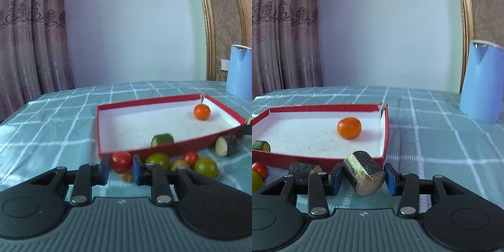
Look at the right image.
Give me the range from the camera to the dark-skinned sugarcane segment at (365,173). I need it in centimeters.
Roughly 11.9 centimeters from the viewpoint.
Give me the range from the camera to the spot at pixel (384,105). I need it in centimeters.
Roughly 35.2 centimeters from the viewpoint.
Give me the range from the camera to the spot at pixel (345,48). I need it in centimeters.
Roughly 120.2 centimeters from the viewpoint.
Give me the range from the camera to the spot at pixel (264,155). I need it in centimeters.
Roughly 18.6 centimeters from the viewpoint.
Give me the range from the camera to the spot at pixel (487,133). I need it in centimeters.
Roughly 31.0 centimeters from the viewpoint.
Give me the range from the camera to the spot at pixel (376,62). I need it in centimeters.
Roughly 116.1 centimeters from the viewpoint.
